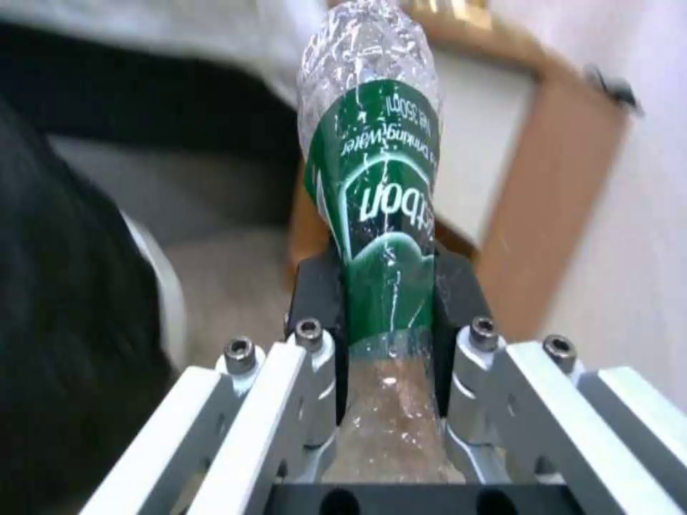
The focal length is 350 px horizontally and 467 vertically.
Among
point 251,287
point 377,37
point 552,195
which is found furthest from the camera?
point 251,287

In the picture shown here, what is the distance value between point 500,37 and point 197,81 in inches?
18.54

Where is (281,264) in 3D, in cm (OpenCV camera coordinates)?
(-15.1, 1.1, 83.9)

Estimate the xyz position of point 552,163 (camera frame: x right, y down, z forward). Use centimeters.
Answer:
(25.3, -8.7, 42.3)

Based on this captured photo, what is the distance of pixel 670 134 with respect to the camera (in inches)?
20.24

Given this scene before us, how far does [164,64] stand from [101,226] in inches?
14.90

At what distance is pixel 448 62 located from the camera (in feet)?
1.39

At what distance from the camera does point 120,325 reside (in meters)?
0.25

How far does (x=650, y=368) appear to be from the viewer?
21.77 inches

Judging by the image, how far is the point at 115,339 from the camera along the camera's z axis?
0.24 m

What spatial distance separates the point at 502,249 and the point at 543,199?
0.261 ft

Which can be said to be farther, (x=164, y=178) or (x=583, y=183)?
(x=164, y=178)

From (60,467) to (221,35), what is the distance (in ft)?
1.57

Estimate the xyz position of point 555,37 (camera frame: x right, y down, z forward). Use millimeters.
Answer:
(377, -296, 619)

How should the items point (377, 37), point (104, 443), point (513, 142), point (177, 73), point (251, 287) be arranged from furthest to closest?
1. point (251, 287)
2. point (177, 73)
3. point (513, 142)
4. point (104, 443)
5. point (377, 37)

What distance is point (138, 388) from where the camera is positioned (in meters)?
0.26

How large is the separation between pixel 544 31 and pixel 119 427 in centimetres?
76.2

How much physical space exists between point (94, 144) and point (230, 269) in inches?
11.63

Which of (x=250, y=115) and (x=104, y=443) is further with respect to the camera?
(x=250, y=115)

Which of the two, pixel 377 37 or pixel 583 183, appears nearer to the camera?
pixel 377 37

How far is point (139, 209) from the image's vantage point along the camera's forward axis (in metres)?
0.66

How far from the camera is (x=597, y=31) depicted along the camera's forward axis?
1.879ft

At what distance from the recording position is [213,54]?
545 millimetres
